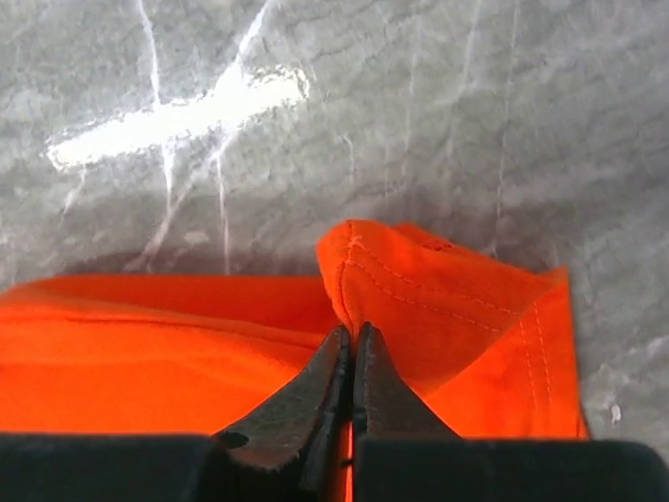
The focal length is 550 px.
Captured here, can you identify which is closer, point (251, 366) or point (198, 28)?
point (198, 28)

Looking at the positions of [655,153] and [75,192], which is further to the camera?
[75,192]

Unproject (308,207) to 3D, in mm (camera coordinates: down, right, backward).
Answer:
(-15, -9, -198)

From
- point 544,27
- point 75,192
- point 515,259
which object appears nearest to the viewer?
point 544,27

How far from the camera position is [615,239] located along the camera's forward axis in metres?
0.183

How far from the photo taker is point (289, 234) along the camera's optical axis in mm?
203

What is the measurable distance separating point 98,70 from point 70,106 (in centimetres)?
1.7

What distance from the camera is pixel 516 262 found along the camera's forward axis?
19.1 centimetres

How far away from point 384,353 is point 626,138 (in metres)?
0.116

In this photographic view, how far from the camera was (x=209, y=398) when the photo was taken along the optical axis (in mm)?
222

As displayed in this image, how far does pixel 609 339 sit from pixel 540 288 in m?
0.039

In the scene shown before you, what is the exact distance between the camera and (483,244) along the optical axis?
0.628ft

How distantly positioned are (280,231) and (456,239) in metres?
0.064

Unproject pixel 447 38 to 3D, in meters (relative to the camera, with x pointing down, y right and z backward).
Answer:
(-0.067, 0.036, -0.173)

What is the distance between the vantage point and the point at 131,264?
21.8 cm

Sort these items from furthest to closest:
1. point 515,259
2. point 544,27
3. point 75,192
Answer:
point 75,192 → point 515,259 → point 544,27

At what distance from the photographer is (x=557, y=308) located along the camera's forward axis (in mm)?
188

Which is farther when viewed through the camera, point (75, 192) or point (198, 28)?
point (75, 192)

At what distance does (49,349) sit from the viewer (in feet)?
0.734

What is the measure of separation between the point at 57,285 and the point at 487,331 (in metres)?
0.163

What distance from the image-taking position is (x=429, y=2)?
6.73 inches

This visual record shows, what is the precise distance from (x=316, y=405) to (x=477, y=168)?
0.392 ft

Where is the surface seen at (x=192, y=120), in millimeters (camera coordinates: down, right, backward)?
(-45, -49, -196)
